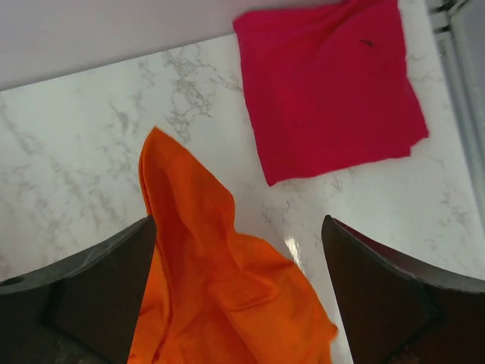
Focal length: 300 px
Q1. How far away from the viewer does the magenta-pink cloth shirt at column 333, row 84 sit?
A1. about 388 mm

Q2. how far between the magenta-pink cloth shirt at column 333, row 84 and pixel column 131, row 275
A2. about 358 mm

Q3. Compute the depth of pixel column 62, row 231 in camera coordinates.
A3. about 431 mm

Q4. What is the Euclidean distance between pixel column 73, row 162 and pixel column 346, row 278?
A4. about 438 mm

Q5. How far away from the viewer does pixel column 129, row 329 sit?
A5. about 114 mm

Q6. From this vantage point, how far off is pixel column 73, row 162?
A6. about 436 mm

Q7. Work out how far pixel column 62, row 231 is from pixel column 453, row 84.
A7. about 619 mm

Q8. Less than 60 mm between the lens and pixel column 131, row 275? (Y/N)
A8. N

